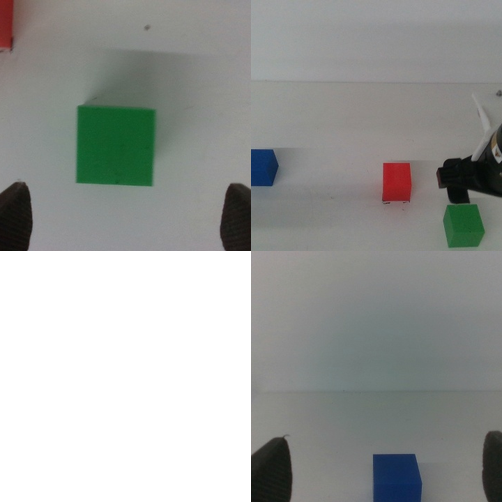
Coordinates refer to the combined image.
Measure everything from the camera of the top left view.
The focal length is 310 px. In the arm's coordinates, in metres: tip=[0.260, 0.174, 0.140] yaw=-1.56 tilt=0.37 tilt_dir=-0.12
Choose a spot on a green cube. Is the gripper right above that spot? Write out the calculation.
Green cube: at (116, 145)
Spot straight below the gripper: (111, 181)
Error right in the picture ≈ 0.003 m
Error up in the picture ≈ 0.022 m
Picture right, in the arm's axes = (cos(yaw), sin(yaw)) = (cos(-1.56), sin(-1.56)) = (0.011, -1.000)
Picture up, in the arm's axes = (-sin(yaw), cos(yaw)) = (1.000, 0.011)
Move = error right × picture right + error up × picture up = 0.003 × (0.011, -1.000) + 0.022 × (1.000, 0.011) = (0.022, -0.003) m
New position = tip + move = (0.260, 0.174) + (0.022, -0.003) = (0.282, 0.171) m
Length of the move = √(0.022² + (-0.003)²) = 0.022 m
Lined up (within 0.02 m)? 0.022 ≥ 0.02, so no
